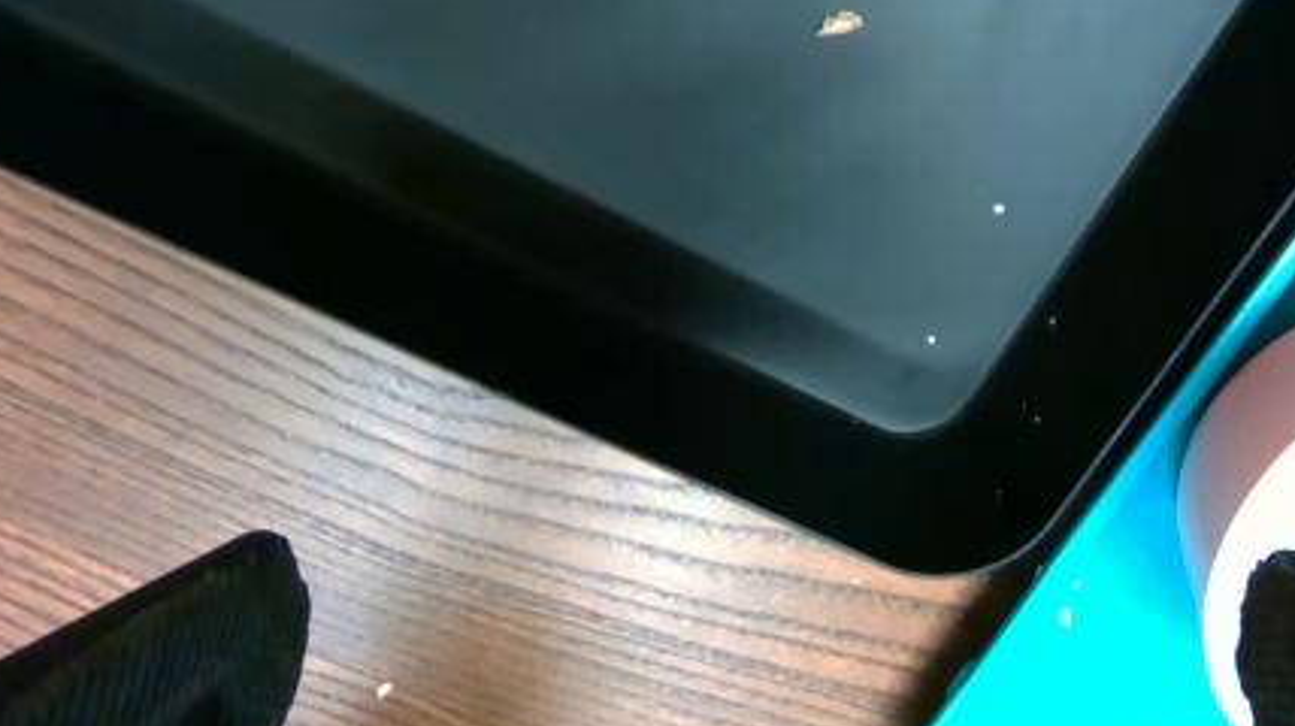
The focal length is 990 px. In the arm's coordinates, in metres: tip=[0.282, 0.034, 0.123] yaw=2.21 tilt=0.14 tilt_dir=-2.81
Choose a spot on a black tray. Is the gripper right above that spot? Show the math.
Black tray: pixel (851, 264)
Going straight down, the gripper lands at: (749, 212)
Error right in the image ≈ 0.023 m
Error up in the image ≈ -0.013 m
Image right, in the arm's axes = (cos(yaw), sin(yaw)) = (cos(2.21), sin(2.21)) = (-0.597, 0.803)
Image up, in the arm's axes = (-sin(yaw), cos(yaw)) = (-0.803, -0.597)
Move = error right · image right + error up · image up = 0.023 · (-0.597, 0.803) + (-0.013) · (-0.803, -0.597) = (-0.003, 0.026) m
Goal = tip + move = (0.282, 0.034) + (-0.003, 0.026) = (0.279, 0.060) m
Length of the move = √((-0.003)² + 0.026²) = 0.026 m
Lined up (within 0.02 m)? 0.026 ≥ 0.02, so no
